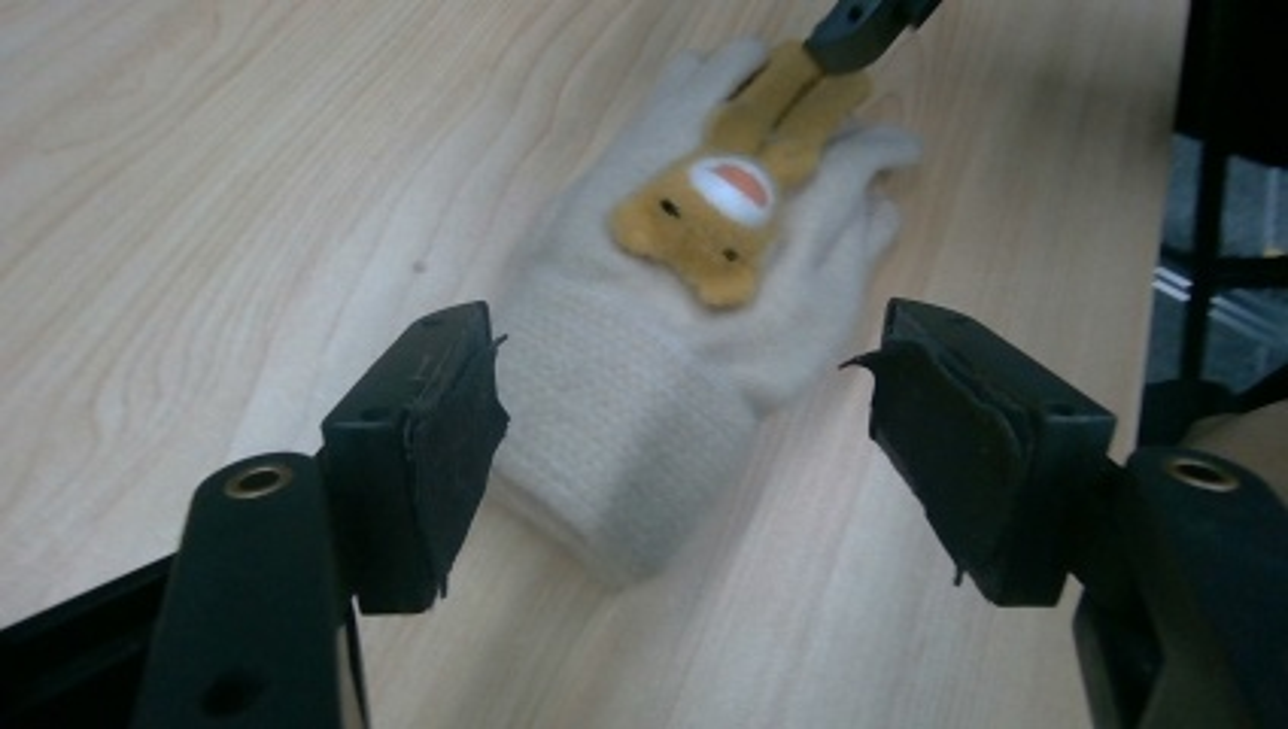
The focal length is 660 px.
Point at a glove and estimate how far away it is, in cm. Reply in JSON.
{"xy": [645, 375], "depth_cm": 15.6}
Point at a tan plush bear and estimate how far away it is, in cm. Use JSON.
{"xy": [694, 220], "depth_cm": 16.1}
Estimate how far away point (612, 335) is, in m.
0.158
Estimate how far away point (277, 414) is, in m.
0.179
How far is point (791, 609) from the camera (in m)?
0.177
